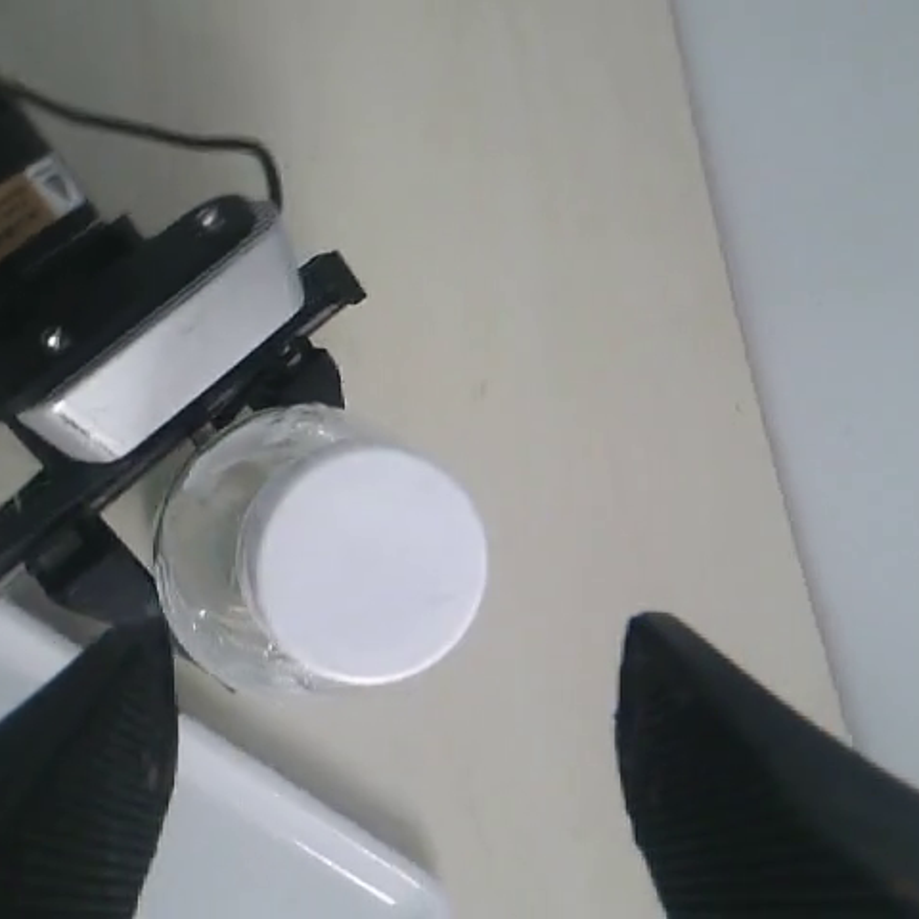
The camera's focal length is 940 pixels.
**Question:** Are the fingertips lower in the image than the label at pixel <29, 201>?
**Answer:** Yes.

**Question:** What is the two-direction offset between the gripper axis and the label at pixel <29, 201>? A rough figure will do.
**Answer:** 10 cm left and 4 cm up.

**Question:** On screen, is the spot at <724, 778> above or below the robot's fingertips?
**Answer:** In the picture, the spot at <724, 778> is below the robot's fingertips.

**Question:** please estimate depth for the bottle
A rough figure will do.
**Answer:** Depth: 15 cm.

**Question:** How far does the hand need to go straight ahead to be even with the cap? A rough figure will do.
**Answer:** Roughly 4 cm ahead of the tips.

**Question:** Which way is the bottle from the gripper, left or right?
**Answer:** Left, I think.

